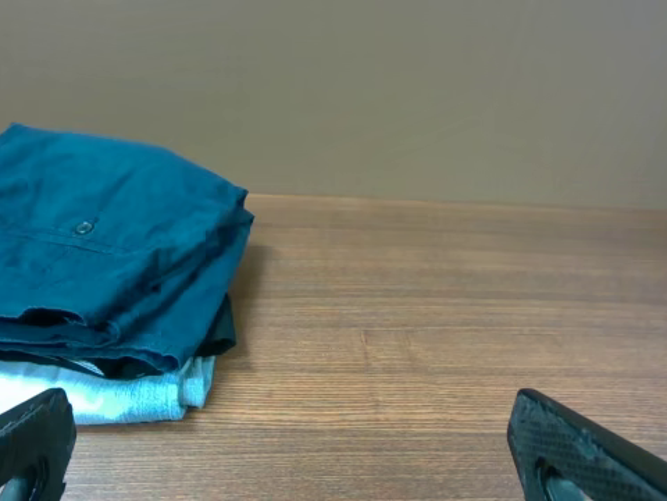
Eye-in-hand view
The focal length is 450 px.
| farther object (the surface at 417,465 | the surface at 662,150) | the surface at 662,150 |
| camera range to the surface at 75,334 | 26cm |
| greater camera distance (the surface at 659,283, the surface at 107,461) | the surface at 659,283 |
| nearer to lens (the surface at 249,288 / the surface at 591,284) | the surface at 249,288 |
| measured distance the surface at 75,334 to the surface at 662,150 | 73cm |
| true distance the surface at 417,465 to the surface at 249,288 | 21cm |
